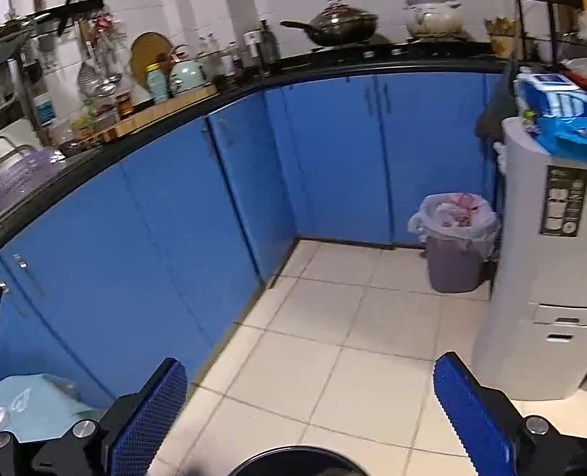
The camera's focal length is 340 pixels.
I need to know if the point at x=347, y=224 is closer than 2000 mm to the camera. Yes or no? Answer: yes
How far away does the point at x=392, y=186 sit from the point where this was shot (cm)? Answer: 123.5
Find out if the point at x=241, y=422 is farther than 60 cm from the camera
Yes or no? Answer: yes
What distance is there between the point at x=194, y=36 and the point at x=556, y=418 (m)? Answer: 2.100
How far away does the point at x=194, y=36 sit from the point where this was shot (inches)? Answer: 56.0
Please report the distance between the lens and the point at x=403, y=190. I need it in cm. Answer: 122.6
